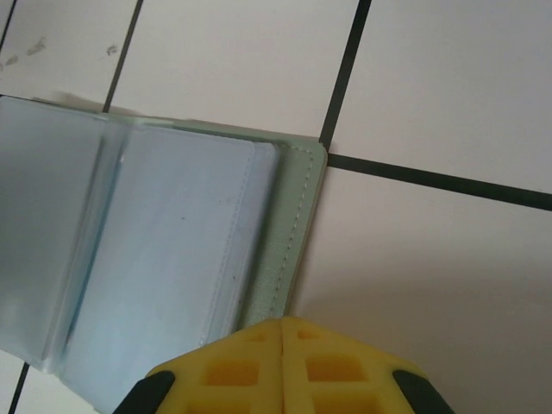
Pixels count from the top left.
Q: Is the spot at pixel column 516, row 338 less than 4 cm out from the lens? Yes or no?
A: no
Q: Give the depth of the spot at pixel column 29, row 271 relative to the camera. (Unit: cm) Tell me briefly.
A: It's roughly 13.3 cm from the lens.
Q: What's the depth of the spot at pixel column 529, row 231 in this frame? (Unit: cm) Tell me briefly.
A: The camera is 7.9 cm from the spot at pixel column 529, row 231.
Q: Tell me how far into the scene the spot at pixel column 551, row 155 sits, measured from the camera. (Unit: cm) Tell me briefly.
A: I'd say 7.9 cm.
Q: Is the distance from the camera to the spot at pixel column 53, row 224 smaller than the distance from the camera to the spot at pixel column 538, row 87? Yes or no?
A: no
